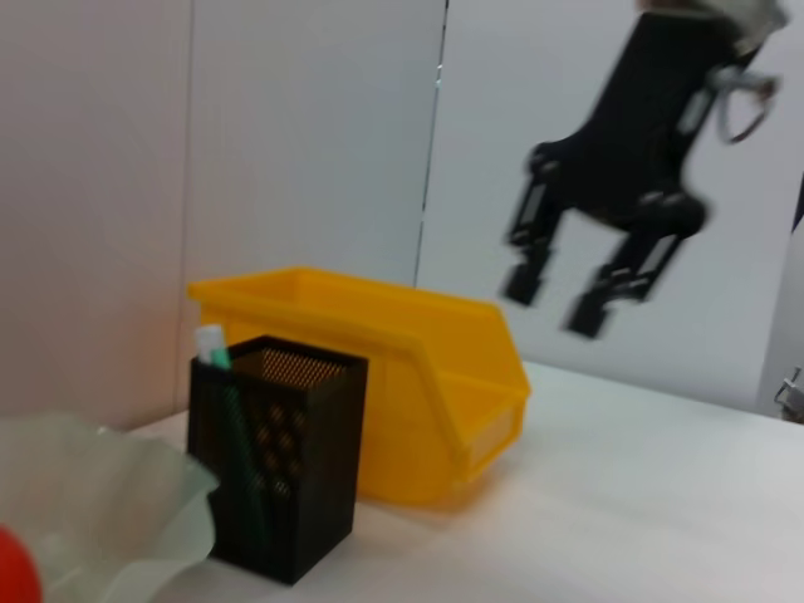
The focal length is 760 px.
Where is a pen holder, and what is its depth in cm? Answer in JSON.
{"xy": [278, 420], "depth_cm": 38.6}
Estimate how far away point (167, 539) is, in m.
0.36
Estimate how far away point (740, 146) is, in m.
0.79
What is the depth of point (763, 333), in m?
0.80
